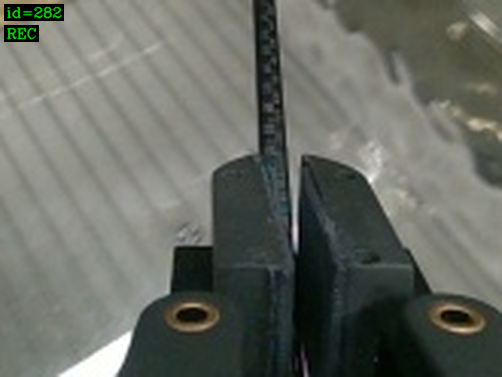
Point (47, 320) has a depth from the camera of 20.3 centimetres.
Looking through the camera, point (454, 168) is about 23.1 centimetres away.
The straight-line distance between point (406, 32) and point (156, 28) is 9.7 centimetres.
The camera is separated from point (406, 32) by 22.3 centimetres.
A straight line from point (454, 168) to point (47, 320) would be 14.4 centimetres long.
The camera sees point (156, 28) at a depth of 25.9 centimetres.
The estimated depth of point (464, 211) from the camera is 22.7 centimetres.
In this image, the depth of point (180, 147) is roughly 23.4 centimetres.
